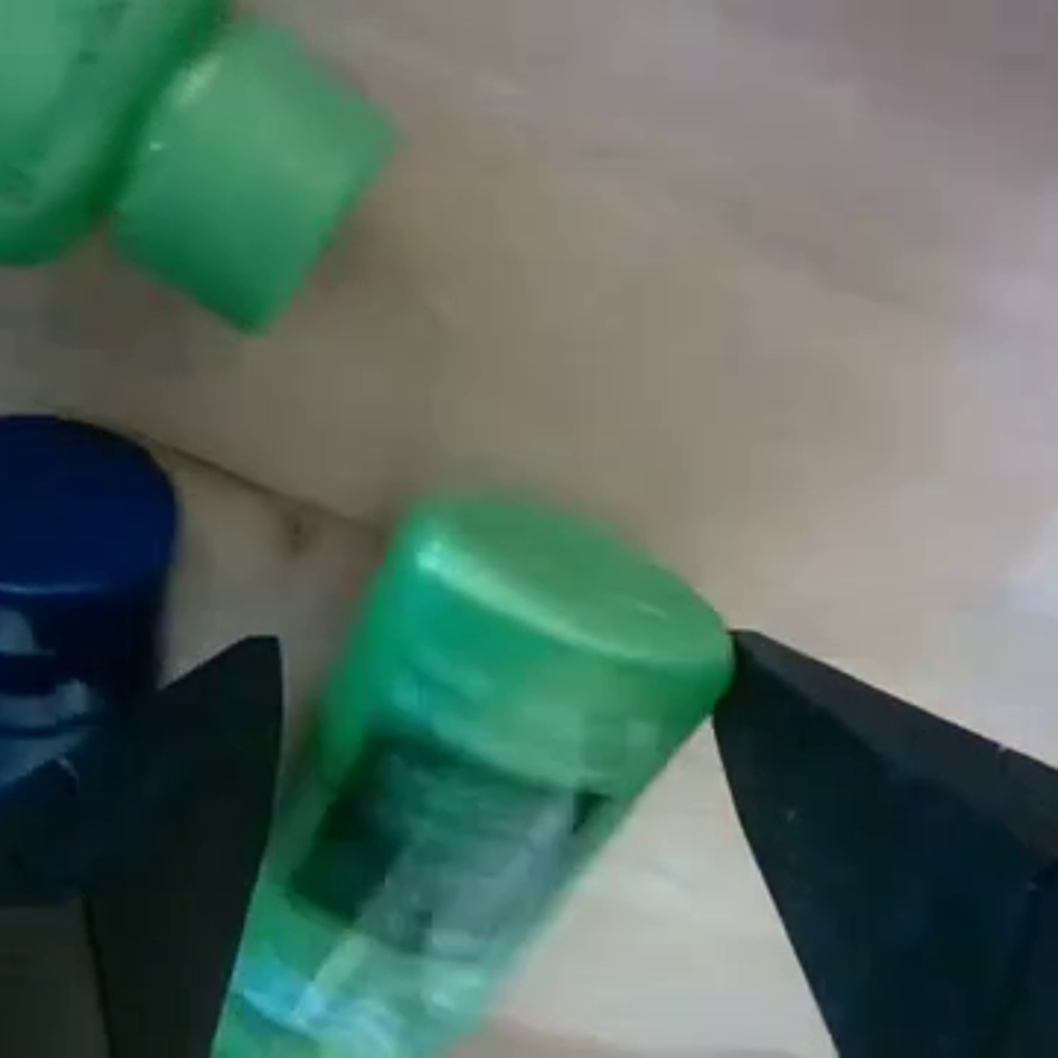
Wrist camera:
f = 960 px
Gust hitting the cap near (265, 145) on its outward-facing side: would it move right or left in the photo?
Answer: right
If the wrist turned the camera away from the cap near (265, 145), would it be turning right or left?
Answer: right
